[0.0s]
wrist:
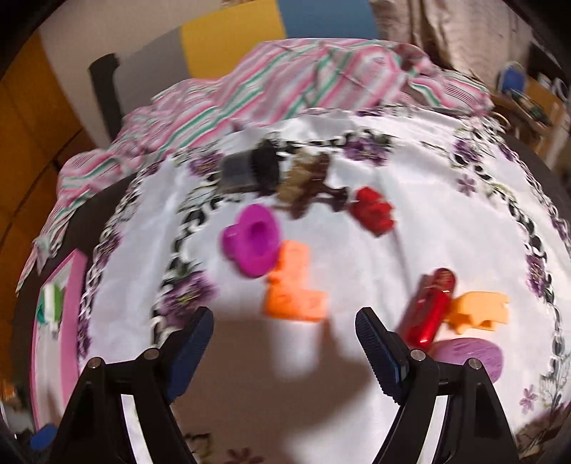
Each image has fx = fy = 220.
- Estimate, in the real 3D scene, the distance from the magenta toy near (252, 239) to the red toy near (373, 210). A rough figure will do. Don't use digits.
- one hundred eight millimetres
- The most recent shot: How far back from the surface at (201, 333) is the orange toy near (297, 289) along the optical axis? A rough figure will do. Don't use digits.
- sixty-five millimetres
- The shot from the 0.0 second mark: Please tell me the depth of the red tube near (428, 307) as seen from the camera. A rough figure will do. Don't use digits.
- one hundred thirty millimetres
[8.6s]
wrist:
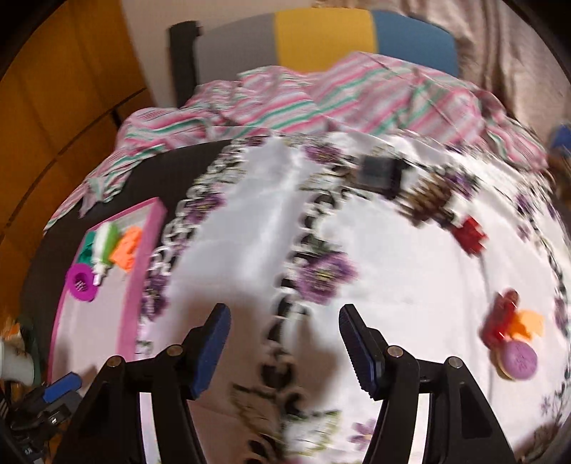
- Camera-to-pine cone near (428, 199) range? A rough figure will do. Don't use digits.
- one hundred ninety-nine millimetres
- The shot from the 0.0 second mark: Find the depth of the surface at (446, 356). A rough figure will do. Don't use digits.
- one hundred eight millimetres
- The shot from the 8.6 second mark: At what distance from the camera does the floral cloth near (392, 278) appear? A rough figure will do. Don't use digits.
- one hundred ninety-one millimetres
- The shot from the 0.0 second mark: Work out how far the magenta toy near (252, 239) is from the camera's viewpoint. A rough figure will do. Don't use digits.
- one hundred seventy-five millimetres
